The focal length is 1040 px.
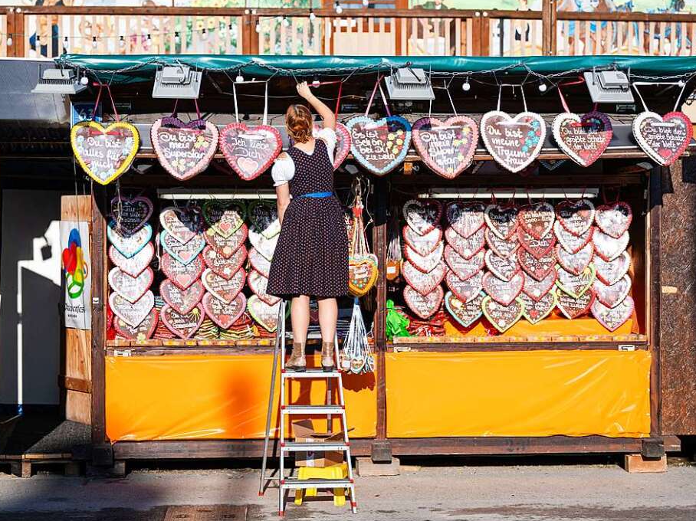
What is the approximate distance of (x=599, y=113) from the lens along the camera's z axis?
803cm

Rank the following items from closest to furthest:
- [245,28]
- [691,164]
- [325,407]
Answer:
[325,407] → [691,164] → [245,28]

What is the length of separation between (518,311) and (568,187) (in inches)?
44.1

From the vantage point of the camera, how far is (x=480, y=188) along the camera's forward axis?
875cm

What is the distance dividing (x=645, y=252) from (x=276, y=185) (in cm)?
334

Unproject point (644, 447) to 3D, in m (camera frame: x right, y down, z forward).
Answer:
(2.42, 1.53, 8.46)

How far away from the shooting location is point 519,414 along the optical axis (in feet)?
27.7

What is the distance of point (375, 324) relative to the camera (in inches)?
330

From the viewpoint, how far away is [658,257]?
8505 millimetres

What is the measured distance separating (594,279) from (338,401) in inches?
95.9

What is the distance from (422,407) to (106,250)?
2.86 meters

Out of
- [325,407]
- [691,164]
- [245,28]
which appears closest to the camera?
[325,407]

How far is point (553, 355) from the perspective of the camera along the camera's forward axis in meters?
8.48

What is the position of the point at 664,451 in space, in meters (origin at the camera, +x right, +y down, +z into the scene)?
(2.60, 1.57, 8.51)

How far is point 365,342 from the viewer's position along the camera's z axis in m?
8.21

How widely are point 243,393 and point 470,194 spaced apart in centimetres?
251

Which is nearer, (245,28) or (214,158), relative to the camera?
(214,158)

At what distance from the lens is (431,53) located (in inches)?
471

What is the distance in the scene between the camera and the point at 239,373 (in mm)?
8315

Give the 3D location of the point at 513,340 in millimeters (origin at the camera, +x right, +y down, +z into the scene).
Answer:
(1355, 654, 8479)

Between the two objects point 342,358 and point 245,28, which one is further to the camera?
point 245,28

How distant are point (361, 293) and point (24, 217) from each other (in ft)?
15.3

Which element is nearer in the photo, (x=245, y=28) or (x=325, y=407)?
(x=325, y=407)
